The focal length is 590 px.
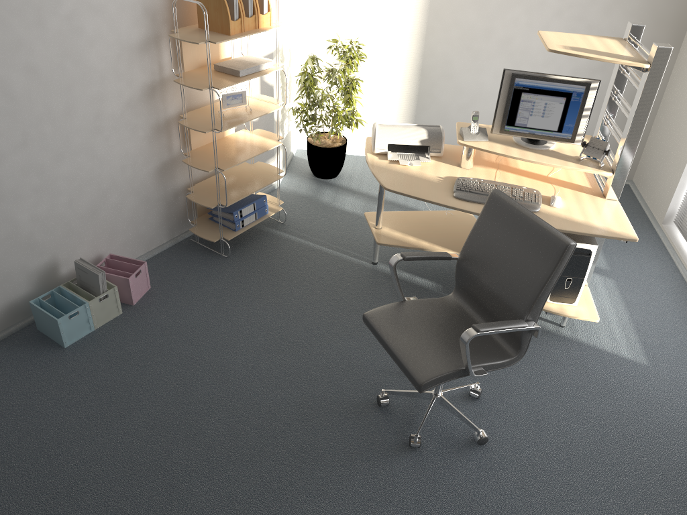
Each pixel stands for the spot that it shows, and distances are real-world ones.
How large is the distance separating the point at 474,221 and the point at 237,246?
1603mm

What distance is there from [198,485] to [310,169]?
311cm

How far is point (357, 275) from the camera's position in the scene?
3.84 meters

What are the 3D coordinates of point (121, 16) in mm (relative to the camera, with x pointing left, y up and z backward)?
(1160, 1262, -3112)

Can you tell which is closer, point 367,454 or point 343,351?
point 367,454

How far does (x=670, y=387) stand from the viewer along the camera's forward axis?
3151 mm

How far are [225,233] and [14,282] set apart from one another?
49.8 inches

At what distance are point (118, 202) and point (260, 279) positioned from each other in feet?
3.16

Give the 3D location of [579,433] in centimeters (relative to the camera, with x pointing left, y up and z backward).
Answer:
(-113, -85, -286)

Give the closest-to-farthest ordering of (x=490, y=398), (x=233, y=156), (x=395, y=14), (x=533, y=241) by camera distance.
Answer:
(x=533, y=241), (x=490, y=398), (x=233, y=156), (x=395, y=14)

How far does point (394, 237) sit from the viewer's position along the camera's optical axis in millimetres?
3722

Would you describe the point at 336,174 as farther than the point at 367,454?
Yes

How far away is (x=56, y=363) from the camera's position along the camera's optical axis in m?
3.06

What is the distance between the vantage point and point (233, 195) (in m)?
3.84

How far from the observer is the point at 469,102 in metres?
5.01

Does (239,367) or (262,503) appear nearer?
(262,503)

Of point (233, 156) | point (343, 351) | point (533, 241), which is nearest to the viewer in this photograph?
point (533, 241)

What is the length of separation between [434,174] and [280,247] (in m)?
1.21

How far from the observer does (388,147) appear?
3.66 metres

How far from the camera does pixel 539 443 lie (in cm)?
280

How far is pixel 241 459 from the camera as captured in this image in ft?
8.65

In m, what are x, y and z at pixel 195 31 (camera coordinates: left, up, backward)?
(0.83, 1.26, -3.32)

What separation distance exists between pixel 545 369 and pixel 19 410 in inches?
104
